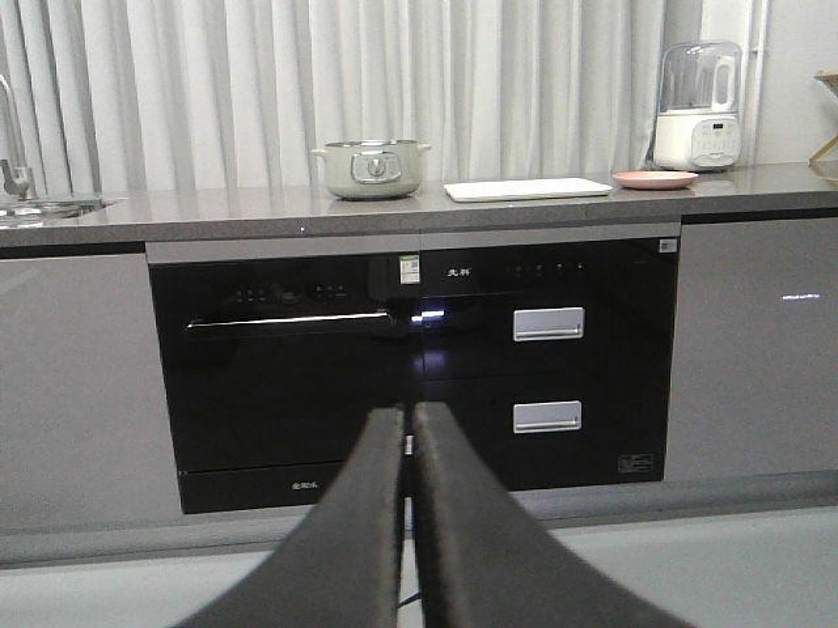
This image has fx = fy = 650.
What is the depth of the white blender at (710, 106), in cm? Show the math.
True size ≈ 22.5 cm
Edge pixels: (658, 106), (739, 107)
Apparent size = √((739 - 658)² + (107 - 106)²) = 81 px
Depth = focal length × true size / apparent size = 650 × 22.5 / 81 = 180.6 cm
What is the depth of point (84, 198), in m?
1.788
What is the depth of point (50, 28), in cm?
184.7
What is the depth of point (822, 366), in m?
1.563
